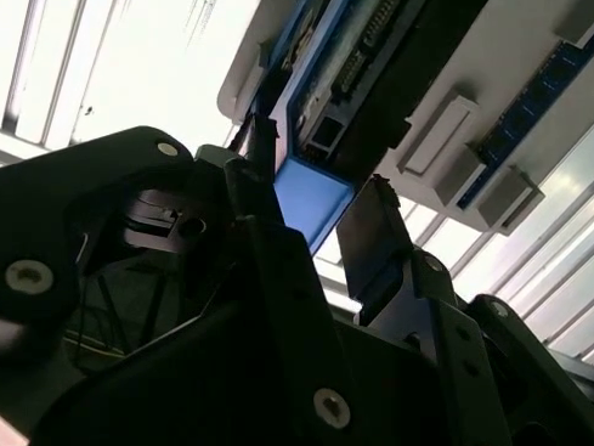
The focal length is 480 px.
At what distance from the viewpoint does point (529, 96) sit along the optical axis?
274 mm

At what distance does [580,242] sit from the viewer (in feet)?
1.172

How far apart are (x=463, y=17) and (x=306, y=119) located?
47mm

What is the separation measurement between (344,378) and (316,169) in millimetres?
73

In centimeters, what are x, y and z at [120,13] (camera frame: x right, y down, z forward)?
(-9.6, -11.4, 25.4)

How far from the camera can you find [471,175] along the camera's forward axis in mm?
286

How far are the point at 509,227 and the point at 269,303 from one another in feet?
0.891

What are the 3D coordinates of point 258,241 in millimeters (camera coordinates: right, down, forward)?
(-7, 3, 88)

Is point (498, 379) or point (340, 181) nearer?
point (498, 379)

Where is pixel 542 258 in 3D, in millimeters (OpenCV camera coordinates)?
(183, 26, 364)

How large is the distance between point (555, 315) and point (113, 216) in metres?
0.400

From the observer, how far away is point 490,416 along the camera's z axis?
7.8cm

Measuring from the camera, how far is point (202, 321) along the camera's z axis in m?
0.079

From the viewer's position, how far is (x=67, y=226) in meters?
0.076

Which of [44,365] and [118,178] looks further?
[118,178]

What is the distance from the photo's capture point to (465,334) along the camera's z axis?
94mm

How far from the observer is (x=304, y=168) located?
0.131 metres

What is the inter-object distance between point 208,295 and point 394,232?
0.055m

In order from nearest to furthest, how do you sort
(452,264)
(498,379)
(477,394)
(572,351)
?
(477,394) < (498,379) < (452,264) < (572,351)

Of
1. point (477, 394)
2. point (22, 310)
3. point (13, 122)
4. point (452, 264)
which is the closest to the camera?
point (22, 310)

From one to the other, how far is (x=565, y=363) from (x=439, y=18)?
1.361ft

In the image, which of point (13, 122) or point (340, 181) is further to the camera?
point (13, 122)

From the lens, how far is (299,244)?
0.093 meters
